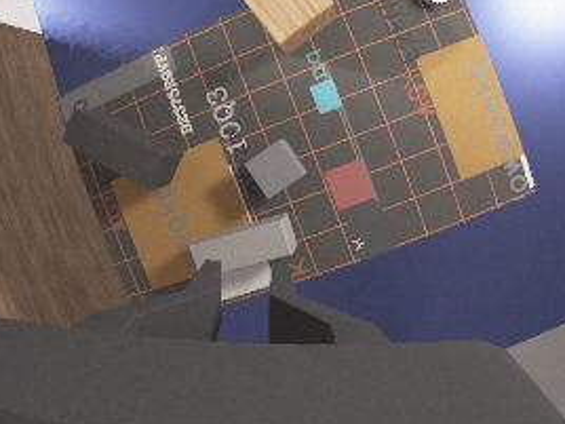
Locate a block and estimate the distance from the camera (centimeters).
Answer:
(275, 167), 42.4 centimeters

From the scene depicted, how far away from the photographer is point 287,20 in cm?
38.2

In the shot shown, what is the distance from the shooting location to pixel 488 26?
0.412 metres

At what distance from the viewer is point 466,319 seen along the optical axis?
460mm

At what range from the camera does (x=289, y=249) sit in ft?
1.409

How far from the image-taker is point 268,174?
0.425 metres

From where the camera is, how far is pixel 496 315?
45.5cm

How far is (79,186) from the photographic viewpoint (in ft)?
3.382

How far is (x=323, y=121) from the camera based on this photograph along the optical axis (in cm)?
44.7
